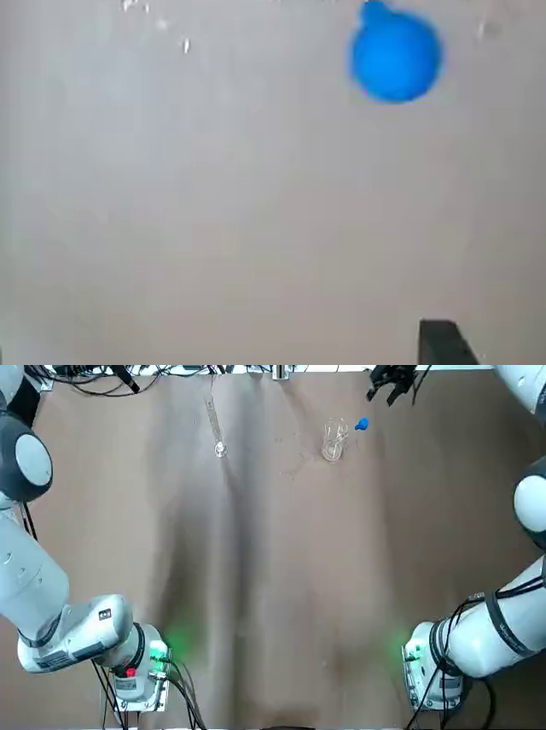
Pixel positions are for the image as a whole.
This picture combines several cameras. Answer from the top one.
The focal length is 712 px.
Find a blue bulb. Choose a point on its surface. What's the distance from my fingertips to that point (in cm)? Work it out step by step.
Where the fingertips would meet: at (214, 327), depth ≈ 15.6 cm
Blue bulb: at (396, 52), depth ≈ 24.9 cm
Ahead = object depth - fingertip depth = 24.9 - 15.6 = 9.3 cm
Right of the fingertips ≈ 5.9 cm
Down from the fingertips ≈ -6.4 cm
Straight-line distance = sqrt(ahead^2 + right^2 + down^2) = sqrt(9.3^2 + 5.9^2 + (-6.4)^2) = 12.7 cm
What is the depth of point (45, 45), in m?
0.60
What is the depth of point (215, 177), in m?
0.54
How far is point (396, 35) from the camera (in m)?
0.25
